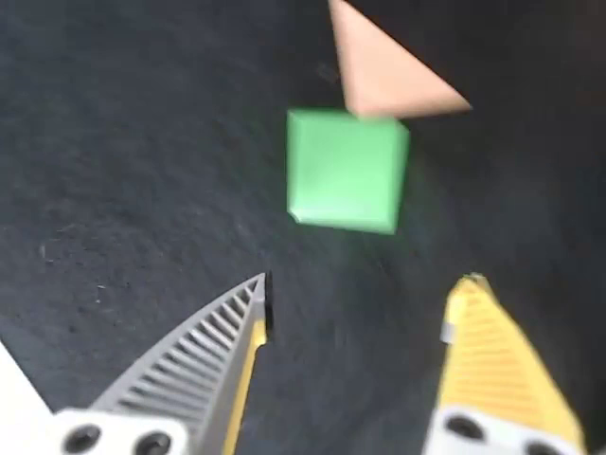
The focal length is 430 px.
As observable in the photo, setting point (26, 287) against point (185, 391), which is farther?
point (26, 287)

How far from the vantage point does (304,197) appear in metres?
0.140

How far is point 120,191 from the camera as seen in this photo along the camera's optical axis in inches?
6.08

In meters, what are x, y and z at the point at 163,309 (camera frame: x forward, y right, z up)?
(0.170, -0.051, -0.034)

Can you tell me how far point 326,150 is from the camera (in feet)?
0.431

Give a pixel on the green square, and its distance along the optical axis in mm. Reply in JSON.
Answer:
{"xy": [346, 171], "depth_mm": 134}

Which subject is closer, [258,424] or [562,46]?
[562,46]

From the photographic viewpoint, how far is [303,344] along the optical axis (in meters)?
0.170

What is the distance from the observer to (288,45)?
13.3cm

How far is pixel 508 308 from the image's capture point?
160 mm

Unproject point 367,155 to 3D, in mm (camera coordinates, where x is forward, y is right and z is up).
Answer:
(131, 23, 20)

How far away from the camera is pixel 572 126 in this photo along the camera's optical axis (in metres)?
0.137

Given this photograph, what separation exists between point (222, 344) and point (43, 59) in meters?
0.112

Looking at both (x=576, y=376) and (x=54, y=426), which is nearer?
(x=54, y=426)

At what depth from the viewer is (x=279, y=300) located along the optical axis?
6.46 inches

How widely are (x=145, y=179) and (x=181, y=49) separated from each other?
0.046 meters

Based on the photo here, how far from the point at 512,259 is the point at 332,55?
94 millimetres

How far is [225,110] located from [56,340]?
120 millimetres
